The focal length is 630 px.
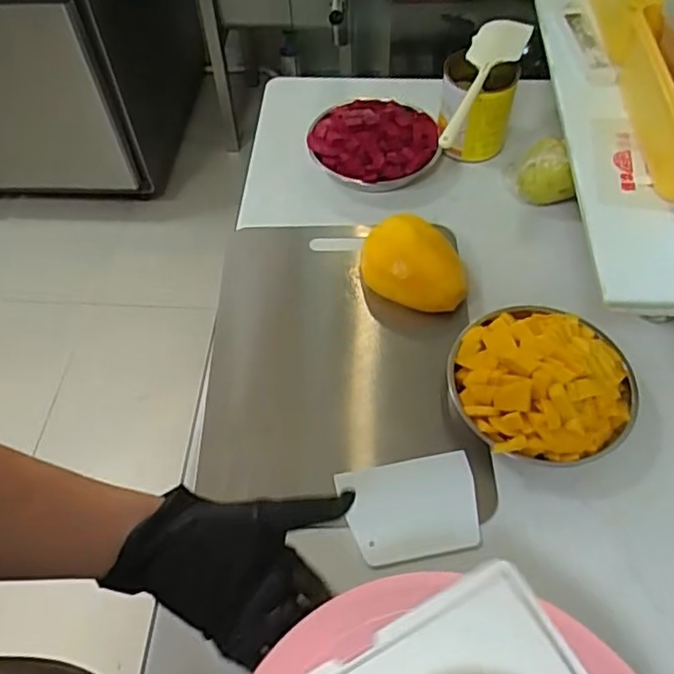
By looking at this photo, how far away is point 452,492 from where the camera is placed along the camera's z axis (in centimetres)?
60.9

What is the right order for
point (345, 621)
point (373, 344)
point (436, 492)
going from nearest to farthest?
1. point (345, 621)
2. point (436, 492)
3. point (373, 344)

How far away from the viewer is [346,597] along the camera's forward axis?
1.416 ft

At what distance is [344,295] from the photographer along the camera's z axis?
0.760 meters

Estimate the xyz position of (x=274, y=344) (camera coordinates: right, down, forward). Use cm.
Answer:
(-7.8, 0.9, 78.7)

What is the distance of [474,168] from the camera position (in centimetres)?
90.2

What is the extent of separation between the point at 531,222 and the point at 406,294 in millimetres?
222

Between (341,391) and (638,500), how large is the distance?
1.046 feet

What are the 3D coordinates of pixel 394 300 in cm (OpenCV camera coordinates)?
(6.7, -4.2, 73.0)

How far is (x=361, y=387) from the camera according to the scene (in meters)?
0.712

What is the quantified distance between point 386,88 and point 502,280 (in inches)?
17.45

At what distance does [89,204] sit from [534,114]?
5.502 ft

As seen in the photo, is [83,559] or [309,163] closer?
[83,559]

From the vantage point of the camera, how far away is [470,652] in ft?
1.283

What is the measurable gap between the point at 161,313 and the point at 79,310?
0.273m

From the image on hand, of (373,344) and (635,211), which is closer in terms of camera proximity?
(635,211)

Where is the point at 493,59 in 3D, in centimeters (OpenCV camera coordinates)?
(20.5, -36.2, 81.4)

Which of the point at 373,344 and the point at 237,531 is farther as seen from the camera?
the point at 373,344

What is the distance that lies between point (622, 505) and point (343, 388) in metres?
0.305

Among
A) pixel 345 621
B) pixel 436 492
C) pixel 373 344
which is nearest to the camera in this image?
pixel 345 621

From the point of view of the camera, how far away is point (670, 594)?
56.7 cm

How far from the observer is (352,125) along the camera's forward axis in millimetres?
855

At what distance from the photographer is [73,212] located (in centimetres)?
218.3
